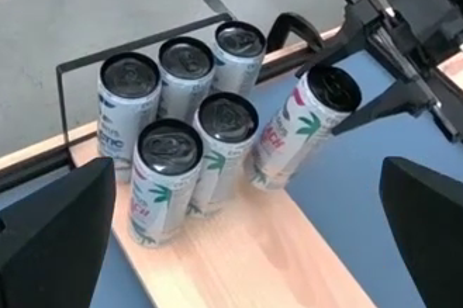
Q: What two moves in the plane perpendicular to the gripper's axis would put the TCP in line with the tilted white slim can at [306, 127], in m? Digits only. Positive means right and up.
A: (0.080, -0.112)
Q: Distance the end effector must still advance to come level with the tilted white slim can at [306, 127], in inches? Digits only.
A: 11.4
